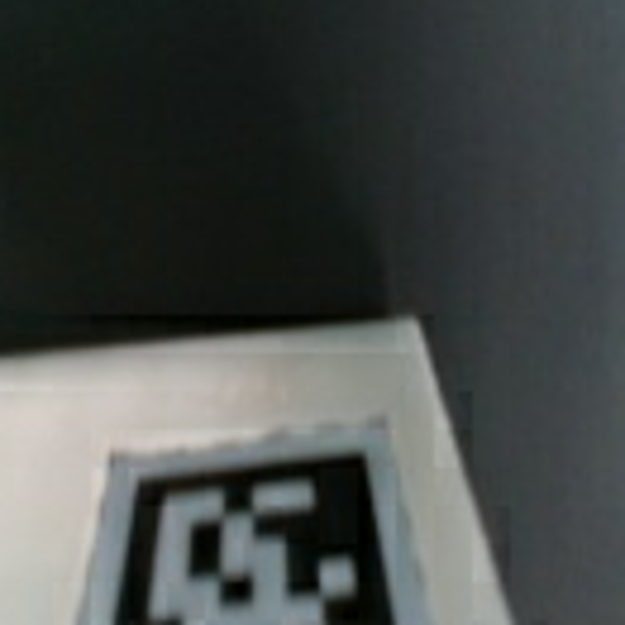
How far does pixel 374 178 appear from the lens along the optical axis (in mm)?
84

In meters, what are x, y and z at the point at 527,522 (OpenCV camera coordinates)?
(0.027, 0.015, 0.094)

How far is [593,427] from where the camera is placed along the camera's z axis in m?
0.09

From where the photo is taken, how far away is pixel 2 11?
0.08 metres

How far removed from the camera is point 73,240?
8.3 centimetres

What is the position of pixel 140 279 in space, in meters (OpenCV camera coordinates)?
(-0.019, -0.002, 0.084)

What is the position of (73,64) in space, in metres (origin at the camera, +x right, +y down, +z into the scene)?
(-0.025, -0.014, 0.079)

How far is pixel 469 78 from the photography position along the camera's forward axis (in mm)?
83

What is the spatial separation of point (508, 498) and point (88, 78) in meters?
0.06

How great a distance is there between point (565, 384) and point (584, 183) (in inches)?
0.55

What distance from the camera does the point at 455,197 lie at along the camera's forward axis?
0.09 m

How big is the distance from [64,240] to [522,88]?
0.05 m

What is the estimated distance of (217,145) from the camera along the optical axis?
8.2 cm

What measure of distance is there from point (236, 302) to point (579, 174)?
4.0 cm

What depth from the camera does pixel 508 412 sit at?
91 mm

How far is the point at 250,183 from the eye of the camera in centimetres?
8.3

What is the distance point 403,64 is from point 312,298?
0.059 ft
